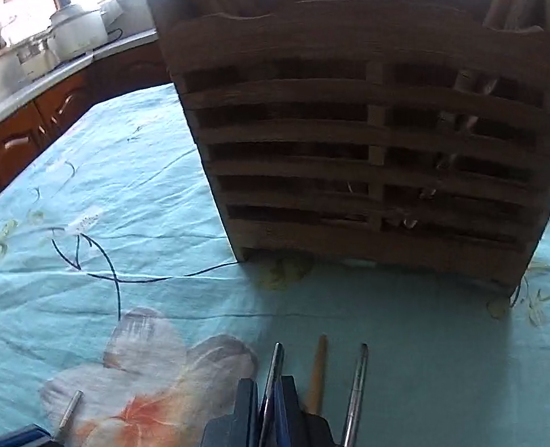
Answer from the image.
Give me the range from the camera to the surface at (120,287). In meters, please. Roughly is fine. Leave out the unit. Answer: 0.17
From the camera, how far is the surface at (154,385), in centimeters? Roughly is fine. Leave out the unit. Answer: 12
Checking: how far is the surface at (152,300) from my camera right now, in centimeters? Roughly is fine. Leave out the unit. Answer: 16
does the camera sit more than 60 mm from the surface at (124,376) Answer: Yes.
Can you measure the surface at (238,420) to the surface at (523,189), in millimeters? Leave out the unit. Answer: 123
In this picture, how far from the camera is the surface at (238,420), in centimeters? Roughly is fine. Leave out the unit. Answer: 8
